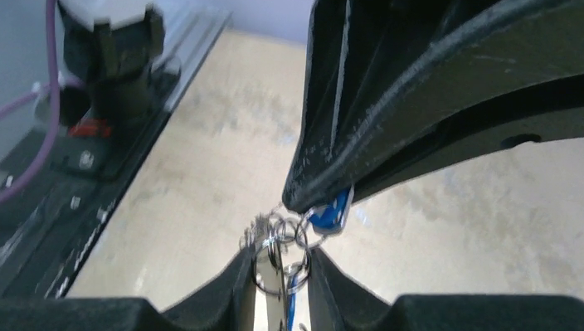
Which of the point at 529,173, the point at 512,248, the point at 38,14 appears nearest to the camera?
the point at 512,248

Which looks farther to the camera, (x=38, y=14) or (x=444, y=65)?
(x=38, y=14)

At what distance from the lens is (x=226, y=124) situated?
0.458 metres

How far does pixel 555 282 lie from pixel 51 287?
1.584 ft

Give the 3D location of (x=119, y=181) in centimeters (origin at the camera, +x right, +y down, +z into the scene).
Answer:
(-18.2, 1.7, 37.4)

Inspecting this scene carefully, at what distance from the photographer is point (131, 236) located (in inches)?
13.35

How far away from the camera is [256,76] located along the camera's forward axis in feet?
1.749

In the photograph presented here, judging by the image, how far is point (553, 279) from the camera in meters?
0.372

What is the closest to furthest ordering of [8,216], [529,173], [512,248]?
[8,216]
[512,248]
[529,173]

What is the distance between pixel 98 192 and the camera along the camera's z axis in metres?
0.362

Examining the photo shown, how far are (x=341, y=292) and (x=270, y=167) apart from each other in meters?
0.334

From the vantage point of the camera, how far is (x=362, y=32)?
104 mm

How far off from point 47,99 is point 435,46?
48.9 cm

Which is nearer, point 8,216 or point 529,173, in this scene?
point 8,216

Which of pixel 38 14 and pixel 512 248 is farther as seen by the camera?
pixel 38 14

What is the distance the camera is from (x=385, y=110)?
84 millimetres

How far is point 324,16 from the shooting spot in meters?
0.121

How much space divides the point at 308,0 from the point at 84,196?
443 millimetres

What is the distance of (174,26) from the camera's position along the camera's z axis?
588mm

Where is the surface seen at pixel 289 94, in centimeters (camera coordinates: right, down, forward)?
(-0.3, -10.1, 51.5)

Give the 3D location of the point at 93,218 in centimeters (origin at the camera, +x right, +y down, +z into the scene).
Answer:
(-19.3, 5.1, 34.2)

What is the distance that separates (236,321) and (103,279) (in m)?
0.292

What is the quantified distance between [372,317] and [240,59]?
55.5 centimetres
